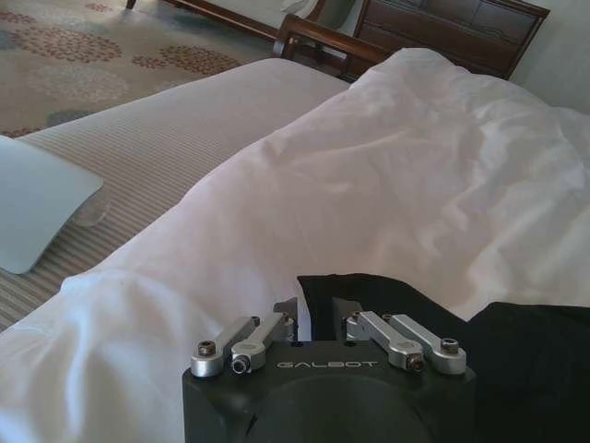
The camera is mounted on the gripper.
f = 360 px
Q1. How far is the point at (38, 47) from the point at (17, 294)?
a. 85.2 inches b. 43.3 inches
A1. a

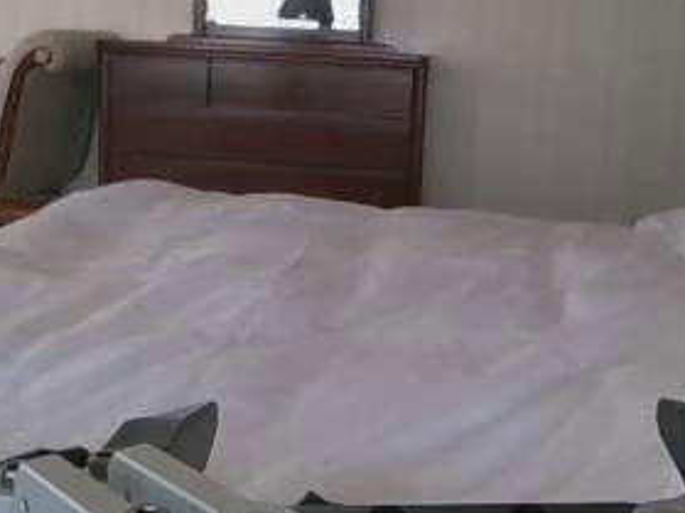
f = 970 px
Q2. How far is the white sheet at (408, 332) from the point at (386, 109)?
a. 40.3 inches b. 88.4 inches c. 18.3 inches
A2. b

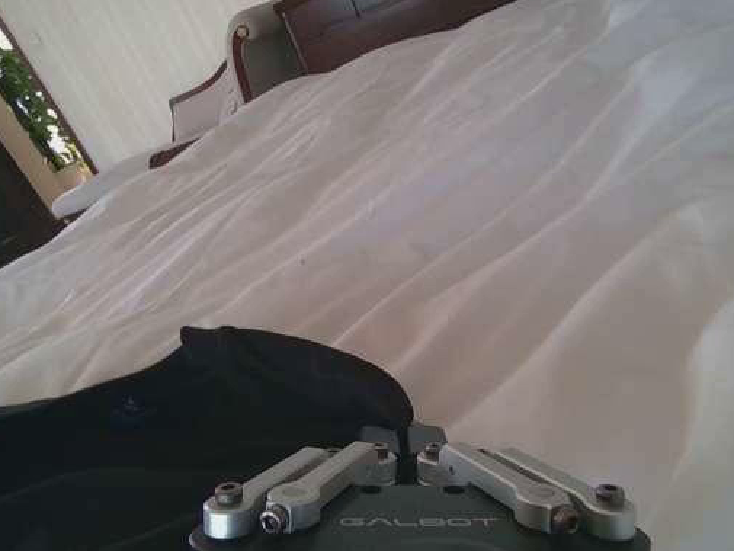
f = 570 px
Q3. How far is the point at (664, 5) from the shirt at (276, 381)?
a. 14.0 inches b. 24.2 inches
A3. b

